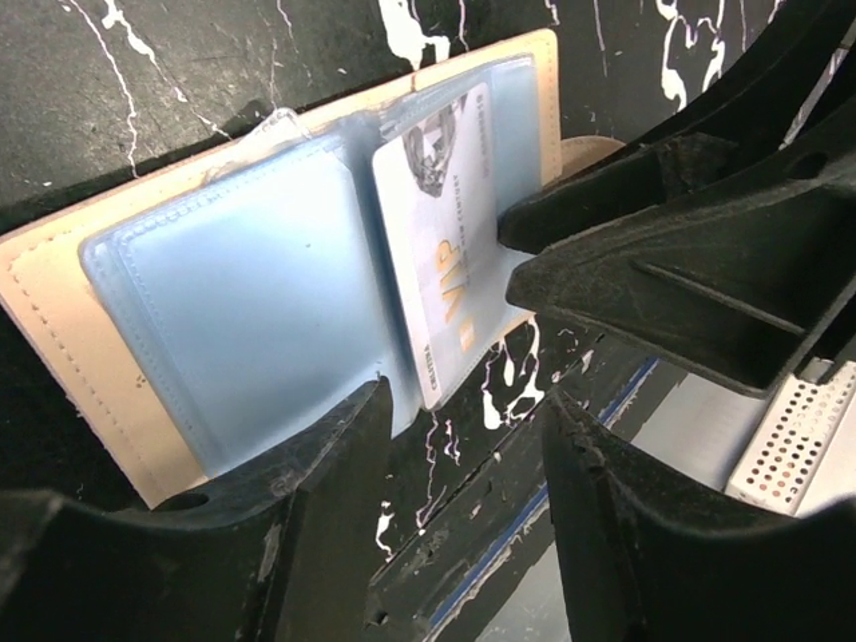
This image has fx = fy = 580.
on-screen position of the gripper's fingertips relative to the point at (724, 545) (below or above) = Above
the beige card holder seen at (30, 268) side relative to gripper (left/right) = Left
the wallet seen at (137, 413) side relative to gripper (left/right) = Left
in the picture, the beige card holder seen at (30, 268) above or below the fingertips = Above
